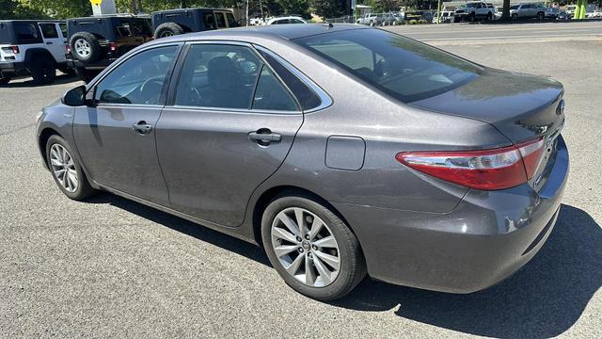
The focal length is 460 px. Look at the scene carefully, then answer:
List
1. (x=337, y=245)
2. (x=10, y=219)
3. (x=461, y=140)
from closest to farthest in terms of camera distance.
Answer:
(x=461, y=140)
(x=337, y=245)
(x=10, y=219)

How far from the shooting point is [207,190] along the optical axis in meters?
3.24

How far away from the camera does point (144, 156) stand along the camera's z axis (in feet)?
11.7

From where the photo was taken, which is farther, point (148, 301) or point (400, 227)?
point (148, 301)

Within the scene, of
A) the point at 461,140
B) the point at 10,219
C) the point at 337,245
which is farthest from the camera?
the point at 10,219

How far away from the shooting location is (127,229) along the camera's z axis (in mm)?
4051

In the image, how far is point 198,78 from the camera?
3342mm

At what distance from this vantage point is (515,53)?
1449cm

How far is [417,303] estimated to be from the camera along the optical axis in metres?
2.87

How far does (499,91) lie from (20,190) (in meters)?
4.97

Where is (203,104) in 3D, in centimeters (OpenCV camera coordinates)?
(-69, -46, 326)

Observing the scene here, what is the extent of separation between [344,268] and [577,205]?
2.48 metres

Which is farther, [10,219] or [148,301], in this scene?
[10,219]

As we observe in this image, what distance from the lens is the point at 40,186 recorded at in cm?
520

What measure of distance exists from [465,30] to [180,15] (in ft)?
62.5

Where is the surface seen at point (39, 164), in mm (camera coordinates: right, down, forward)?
(-3472, -69, 6074)

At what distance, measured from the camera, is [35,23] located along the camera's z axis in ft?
46.7

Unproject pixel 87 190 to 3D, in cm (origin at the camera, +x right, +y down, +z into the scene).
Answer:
(-212, 21, 457)

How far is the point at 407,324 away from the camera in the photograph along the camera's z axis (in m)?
2.68

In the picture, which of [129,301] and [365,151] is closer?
[365,151]

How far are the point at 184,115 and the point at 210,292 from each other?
1.25 metres

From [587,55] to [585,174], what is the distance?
35.0 ft

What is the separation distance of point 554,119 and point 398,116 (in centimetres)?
100
